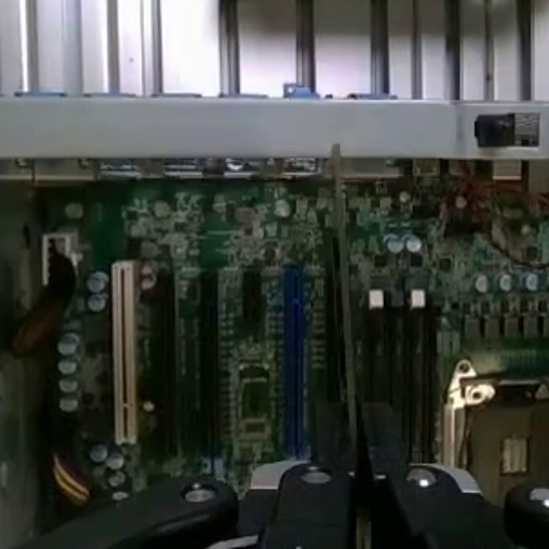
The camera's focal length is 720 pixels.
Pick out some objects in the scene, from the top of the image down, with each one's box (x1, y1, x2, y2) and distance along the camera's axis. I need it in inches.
1. black memory module slot: [378, 305, 404, 414], 14.3 in
2. black memory module slot: [394, 307, 424, 462], 14.4 in
3. black memory module slot: [360, 307, 387, 404], 14.3 in
4. black memory module slot: [409, 307, 440, 462], 14.3 in

